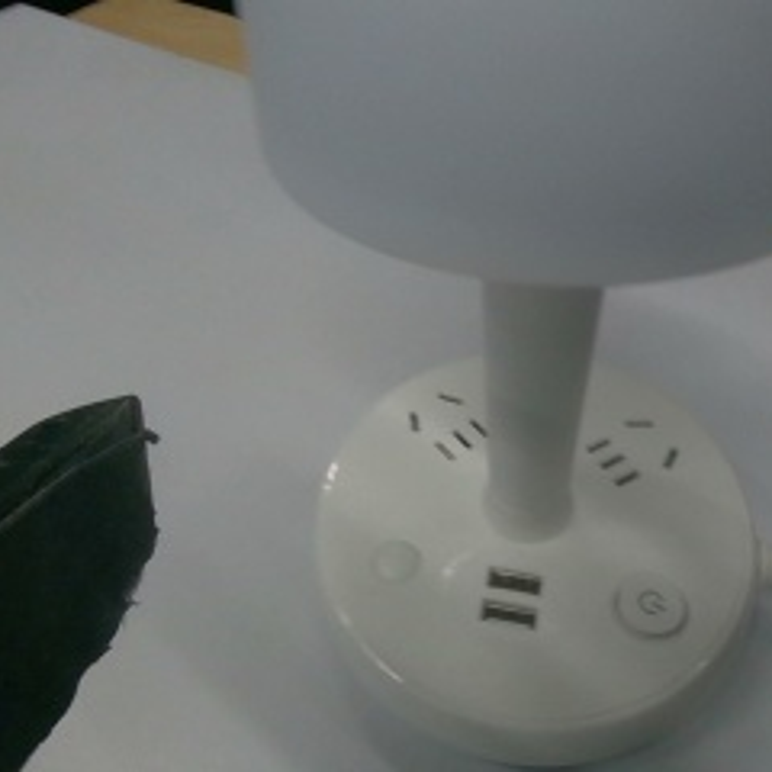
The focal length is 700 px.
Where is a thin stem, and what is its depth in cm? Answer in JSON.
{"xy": [532, 400], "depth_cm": 14.3}
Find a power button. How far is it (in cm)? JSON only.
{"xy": [651, 609], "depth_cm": 16.5}
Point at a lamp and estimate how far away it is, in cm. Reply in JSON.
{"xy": [535, 484], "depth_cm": 16.5}
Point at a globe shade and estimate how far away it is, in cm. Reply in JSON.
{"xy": [590, 110], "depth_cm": 7.0}
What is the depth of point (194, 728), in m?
0.184
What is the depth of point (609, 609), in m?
0.167
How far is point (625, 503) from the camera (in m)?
0.185
